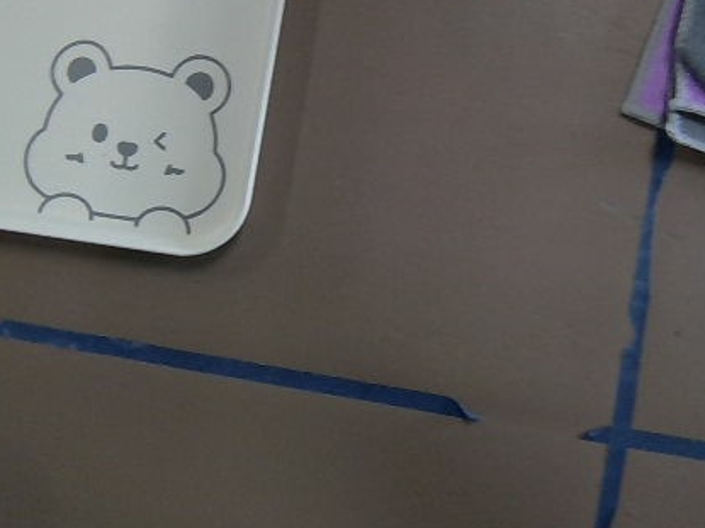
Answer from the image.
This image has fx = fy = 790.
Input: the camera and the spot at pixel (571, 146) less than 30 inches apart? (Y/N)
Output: Y
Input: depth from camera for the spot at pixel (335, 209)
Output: 16.7 inches
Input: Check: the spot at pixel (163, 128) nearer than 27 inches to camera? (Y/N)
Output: Y
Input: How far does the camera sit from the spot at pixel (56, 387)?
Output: 17.2 inches
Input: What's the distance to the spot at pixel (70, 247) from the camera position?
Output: 17.3 inches
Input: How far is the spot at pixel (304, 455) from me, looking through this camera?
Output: 16.6 inches
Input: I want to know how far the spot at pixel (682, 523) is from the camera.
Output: 15.8 inches
